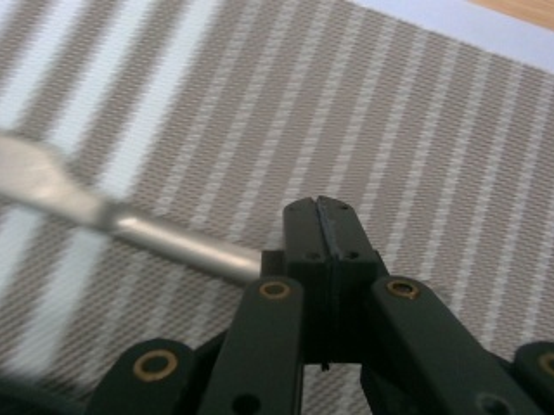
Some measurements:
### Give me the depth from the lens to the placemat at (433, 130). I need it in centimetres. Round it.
about 13 centimeters

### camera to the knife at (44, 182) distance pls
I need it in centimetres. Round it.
about 12 centimeters

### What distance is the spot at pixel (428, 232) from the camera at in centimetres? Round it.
about 13 centimeters

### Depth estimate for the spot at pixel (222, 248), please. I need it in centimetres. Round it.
about 12 centimeters

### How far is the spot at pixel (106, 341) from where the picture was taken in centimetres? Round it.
about 11 centimeters

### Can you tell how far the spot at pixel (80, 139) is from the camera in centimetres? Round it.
about 13 centimeters

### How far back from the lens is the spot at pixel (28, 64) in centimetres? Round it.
about 13 centimeters

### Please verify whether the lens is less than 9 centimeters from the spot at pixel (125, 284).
nope

